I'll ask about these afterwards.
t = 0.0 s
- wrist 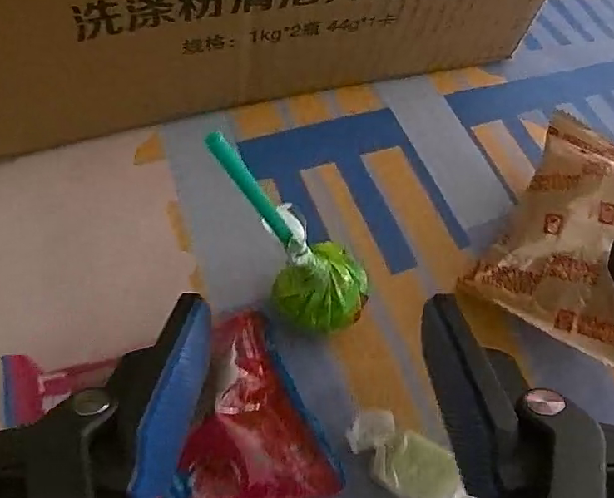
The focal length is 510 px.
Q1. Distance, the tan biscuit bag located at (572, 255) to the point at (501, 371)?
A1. I get 2.6 inches.

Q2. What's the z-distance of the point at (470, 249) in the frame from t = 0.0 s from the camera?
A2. Roughly 6.6 inches.

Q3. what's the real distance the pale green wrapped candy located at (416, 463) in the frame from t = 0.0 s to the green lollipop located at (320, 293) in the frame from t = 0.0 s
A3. It's about 2.1 inches.

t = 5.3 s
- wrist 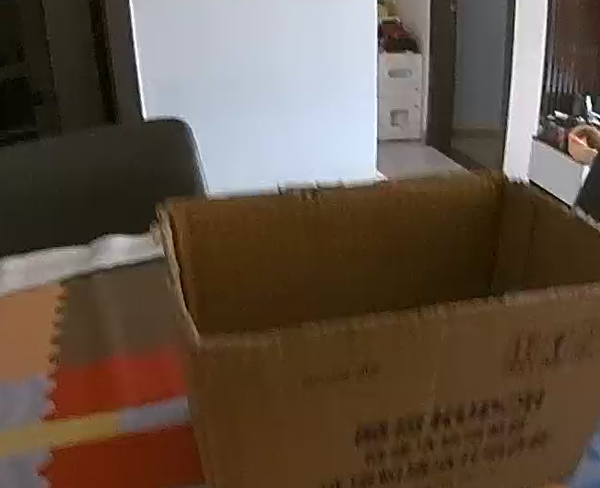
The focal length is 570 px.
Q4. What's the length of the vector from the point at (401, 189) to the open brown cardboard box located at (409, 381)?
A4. Approximately 6.1 inches.

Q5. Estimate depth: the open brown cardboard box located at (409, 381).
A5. It's about 9.1 inches away.

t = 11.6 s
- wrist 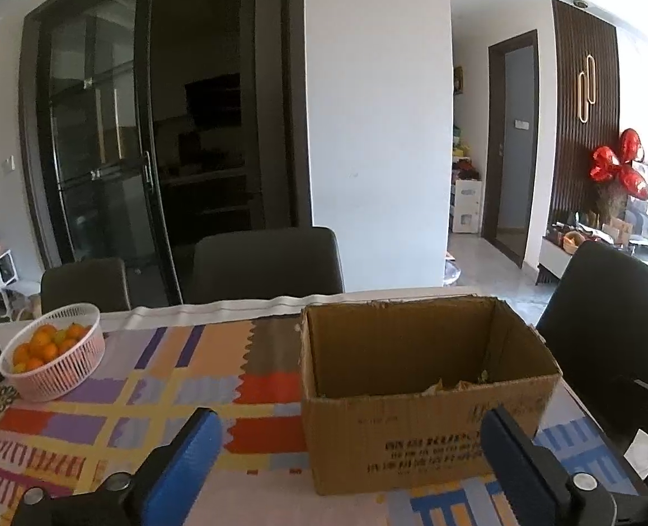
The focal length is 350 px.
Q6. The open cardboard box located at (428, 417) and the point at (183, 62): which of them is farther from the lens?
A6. That would be the point at (183, 62).

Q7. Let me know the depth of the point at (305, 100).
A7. Close to 49.8 inches.

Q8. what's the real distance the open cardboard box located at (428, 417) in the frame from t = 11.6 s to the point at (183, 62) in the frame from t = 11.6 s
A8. I get 149.6 inches.

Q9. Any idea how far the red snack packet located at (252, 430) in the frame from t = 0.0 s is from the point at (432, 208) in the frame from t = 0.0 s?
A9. Around 3.8 inches.

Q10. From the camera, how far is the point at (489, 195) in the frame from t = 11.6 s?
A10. 130.4 inches from the camera.

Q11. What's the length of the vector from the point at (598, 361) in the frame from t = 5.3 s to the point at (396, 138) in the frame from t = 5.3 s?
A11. Straight line: 140.9 inches.

